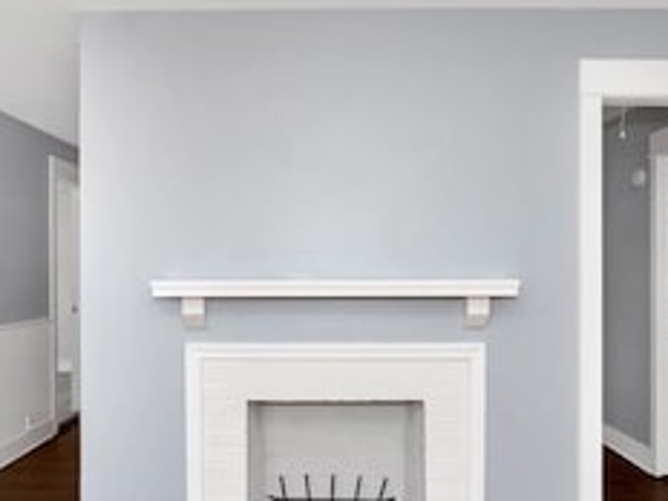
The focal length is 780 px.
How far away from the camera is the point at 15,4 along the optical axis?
3.12 m

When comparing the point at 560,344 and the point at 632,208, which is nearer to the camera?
the point at 560,344

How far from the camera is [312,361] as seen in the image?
3197 millimetres

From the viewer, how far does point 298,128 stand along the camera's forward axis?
322 cm

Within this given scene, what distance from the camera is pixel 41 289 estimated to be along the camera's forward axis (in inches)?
227

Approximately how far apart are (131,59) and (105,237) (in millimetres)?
742

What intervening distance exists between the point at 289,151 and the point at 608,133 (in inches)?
110

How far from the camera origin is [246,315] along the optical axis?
3.21m

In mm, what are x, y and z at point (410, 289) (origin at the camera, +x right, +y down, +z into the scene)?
(301, 151, 3059)

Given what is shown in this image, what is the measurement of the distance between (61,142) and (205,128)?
10.8 ft

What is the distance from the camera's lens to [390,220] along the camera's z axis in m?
3.23

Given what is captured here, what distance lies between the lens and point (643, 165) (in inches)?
191

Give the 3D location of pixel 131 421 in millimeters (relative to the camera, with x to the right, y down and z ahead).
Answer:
(-834, 704, 3222)

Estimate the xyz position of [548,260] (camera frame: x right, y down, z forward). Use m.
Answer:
(0.89, 0.04, 3.21)

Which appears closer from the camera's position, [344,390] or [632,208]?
[344,390]

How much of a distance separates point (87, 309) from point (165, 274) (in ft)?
1.15

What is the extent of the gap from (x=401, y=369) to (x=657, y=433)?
225cm

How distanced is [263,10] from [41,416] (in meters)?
3.70

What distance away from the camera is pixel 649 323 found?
4.74 m

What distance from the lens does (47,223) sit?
586cm
